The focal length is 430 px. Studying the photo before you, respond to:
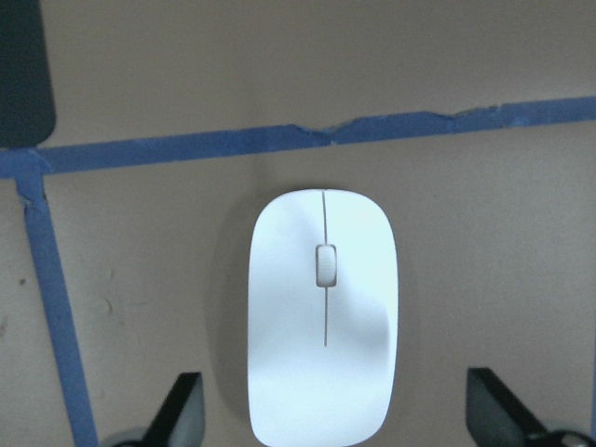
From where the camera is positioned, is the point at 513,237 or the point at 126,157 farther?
the point at 513,237

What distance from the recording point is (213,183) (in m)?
0.174

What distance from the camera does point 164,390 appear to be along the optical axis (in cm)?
18.9

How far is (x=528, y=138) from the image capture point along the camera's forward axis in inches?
7.23

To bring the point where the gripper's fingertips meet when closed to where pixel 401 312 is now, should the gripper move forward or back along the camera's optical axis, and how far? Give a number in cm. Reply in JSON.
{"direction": "forward", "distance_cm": 3.3}

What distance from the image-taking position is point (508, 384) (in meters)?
0.207

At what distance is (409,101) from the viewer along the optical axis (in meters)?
0.175

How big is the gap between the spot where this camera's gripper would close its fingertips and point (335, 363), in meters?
0.020

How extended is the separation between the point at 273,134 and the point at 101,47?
70 mm

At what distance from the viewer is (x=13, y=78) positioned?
0.158 meters

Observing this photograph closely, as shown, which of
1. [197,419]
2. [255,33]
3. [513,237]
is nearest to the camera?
[197,419]

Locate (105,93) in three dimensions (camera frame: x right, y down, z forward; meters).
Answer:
(-0.073, -0.049, 0.163)

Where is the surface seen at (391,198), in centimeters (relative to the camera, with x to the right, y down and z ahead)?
(3.9, -1.0, 18.2)

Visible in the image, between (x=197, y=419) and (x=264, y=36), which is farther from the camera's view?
(x=264, y=36)

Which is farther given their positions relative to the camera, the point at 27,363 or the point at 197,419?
the point at 27,363

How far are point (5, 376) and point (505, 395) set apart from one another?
0.628 ft

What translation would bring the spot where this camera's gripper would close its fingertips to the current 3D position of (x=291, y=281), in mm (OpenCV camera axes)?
(-15, -35, 11)

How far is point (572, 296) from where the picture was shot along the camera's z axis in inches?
7.93

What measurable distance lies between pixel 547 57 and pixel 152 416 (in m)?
0.228

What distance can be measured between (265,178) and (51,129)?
83mm

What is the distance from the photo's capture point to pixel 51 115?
0.532 feet

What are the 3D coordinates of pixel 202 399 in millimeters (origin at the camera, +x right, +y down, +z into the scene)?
(-33, 59, 146)

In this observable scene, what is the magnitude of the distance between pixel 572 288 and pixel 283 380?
5.49 inches

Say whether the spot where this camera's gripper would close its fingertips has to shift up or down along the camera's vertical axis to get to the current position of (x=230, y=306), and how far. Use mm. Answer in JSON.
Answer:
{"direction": "up", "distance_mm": 22}

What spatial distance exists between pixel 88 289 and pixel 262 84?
108mm

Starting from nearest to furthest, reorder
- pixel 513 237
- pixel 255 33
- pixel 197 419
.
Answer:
pixel 197 419 < pixel 255 33 < pixel 513 237

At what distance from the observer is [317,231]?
0.555ft
